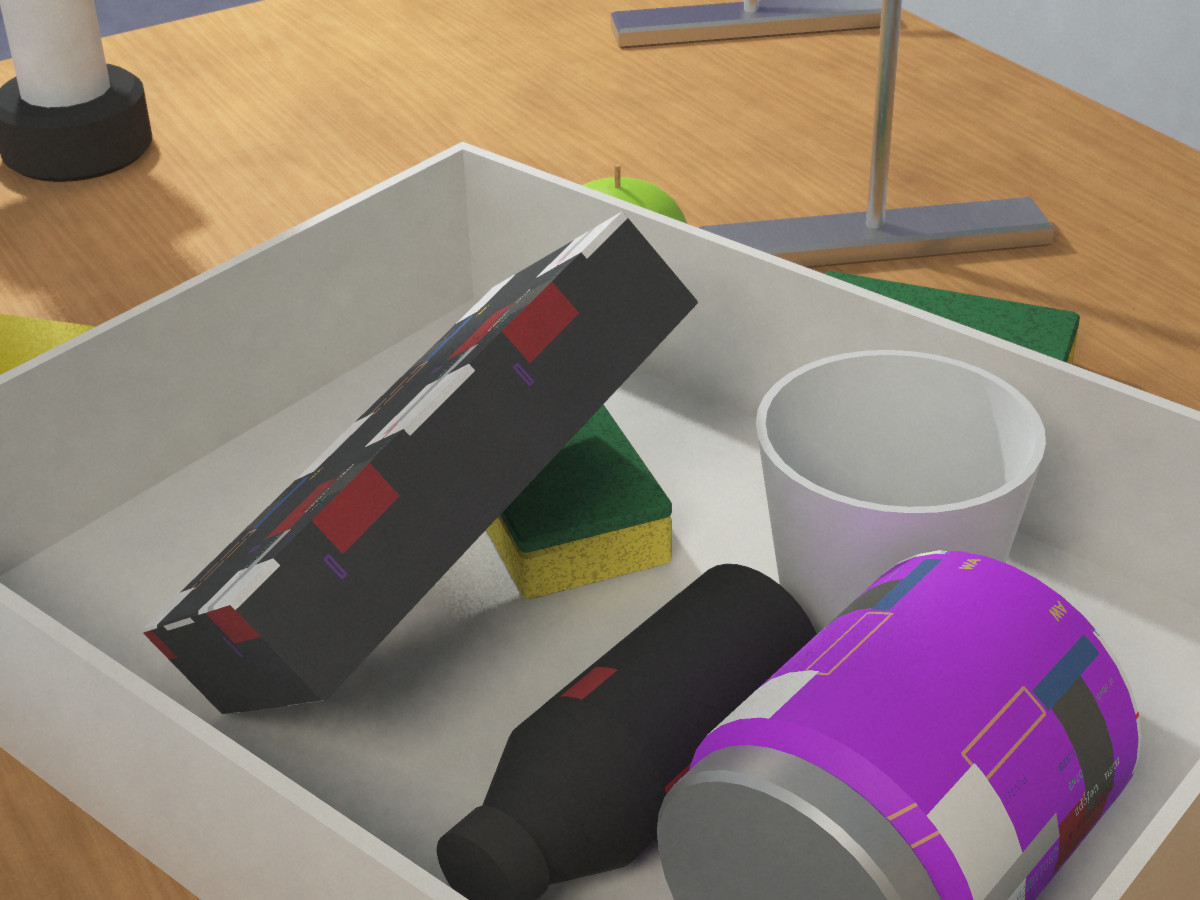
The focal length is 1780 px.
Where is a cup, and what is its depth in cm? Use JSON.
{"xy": [892, 458], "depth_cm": 59.5}
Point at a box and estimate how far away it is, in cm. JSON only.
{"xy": [420, 475], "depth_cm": 51.5}
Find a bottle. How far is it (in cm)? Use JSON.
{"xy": [621, 739], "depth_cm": 49.4}
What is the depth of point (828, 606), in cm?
54.9
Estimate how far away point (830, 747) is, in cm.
43.3
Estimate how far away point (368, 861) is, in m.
0.43
